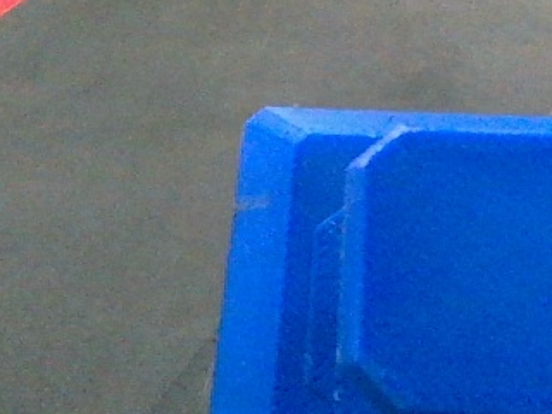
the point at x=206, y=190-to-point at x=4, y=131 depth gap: 0.096 m
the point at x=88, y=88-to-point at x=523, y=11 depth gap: 0.194 m
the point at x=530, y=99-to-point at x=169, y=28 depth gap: 0.194 m
